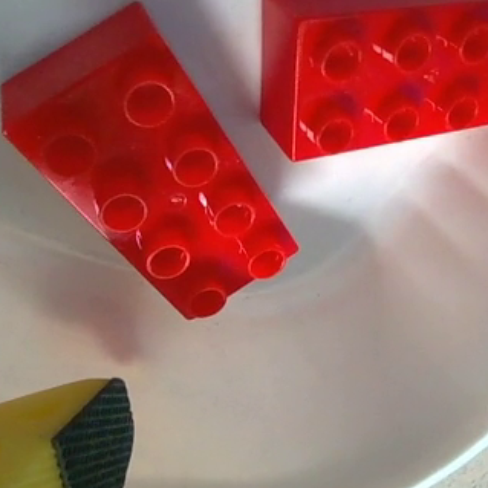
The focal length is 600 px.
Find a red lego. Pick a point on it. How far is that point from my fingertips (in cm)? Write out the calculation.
Where the fingertips would meet: pixel (315, 410), depth ≈ 9.3 cm
Red lego: pixel (109, 117), depth ≈ 10.5 cm
Forward = object depth - fingertip depth = 10.5 - 9.3 = 1.2 cm
Right of the fingertips ≈ -3.6 cm
Down from the fingertips ≈ -4.7 cm
Distance = sqrt(forward^2 + right^2 + down^2) = sqrt(1.2^2 + (-3.6)^2 + (-4.7)^2) = 6.0 cm
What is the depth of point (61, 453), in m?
0.07
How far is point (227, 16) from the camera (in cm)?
12.4
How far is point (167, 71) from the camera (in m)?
0.10
